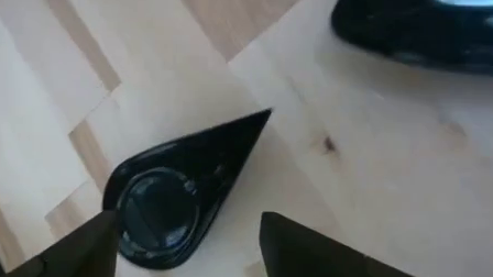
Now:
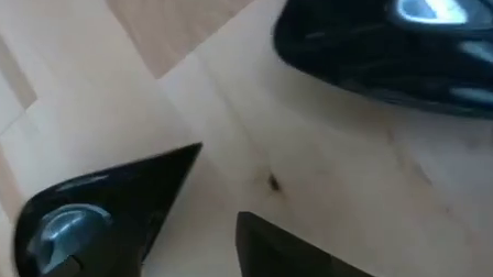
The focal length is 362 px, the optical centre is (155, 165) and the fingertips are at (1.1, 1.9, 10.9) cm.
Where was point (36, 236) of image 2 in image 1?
[125, 196]
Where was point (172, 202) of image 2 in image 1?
[243, 163]
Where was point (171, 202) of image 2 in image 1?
[242, 163]
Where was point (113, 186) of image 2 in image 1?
[190, 151]
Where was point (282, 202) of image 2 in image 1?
[336, 160]
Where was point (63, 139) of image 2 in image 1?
[144, 115]
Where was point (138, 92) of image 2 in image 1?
[209, 74]
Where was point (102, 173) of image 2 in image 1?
[179, 141]
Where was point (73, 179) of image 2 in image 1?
[153, 148]
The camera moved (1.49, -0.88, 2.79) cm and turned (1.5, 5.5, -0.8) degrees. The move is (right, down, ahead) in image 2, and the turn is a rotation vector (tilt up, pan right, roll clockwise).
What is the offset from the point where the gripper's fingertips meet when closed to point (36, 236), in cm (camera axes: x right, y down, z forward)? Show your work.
In image 1: (125, 196)
Lens distortion: small
Without the rotation = (125, 196) rotated by (-1.5, -5.5, 0.8) degrees = (89, 205)
Disparity in x = 89 - 36 = 53 px
Pixels from centre = 89 - 155 = -66 px
Depth = (focal length · move right - pixels from centre · move ahead) / disparity = (362 · 1.49 - (-66) · 2.79) / 53 = (539.38 - (-184.14)) / 53 = 723.52 / 53 = 13.7 cm
Right of the camera = (x - centre x) · depth / focal length = (36 - 155) · 13.7 / 362 = -4.5 cm
Down from the camera = (y - centre y) · depth / focal length = (236 - 165) · 13.7 / 362 = 2.7 cm
Offset = (right, down, depth) - fingertips = (-4.5, 2.7, 13.7) - (1.1, 1.9, 10.9) = (-5.6, 0.8, 2.8) cm
Between the fingers? no
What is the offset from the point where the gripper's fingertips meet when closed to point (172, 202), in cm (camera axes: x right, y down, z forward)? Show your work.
In image 1: (243, 163)
Lens distortion: small
Without the rotation = (243, 163) rotated by (-1.5, -5.5, 0.8) degrees = (207, 173)
Disparity in x = 207 - 172 = 35 px
Pixels from centre = 207 - 155 = 52 px
Depth = (focal length · move right - pixels from centre · move ahead) / disparity = (362 · 1.49 - 52 · 2.79) / 35 = (539.38 - 145.08) / 35 = 394.3 / 35 = 11.3 cm
Right of the camera = (x - centre x) · depth / focal length = (172 - 155) · 11.3 / 362 = 0.5 cm
Down from the camera = (y - centre y) · depth / focal length = (202 - 165) · 11.3 / 362 = 1.2 cm
Offset = (right, down, depth) - fingertips = (0.5, 1.2, 11.3) - (1.1, 1.9, 10.9) = (-0.6, -0.7, 0.4) cm
Between the fingers? maybe
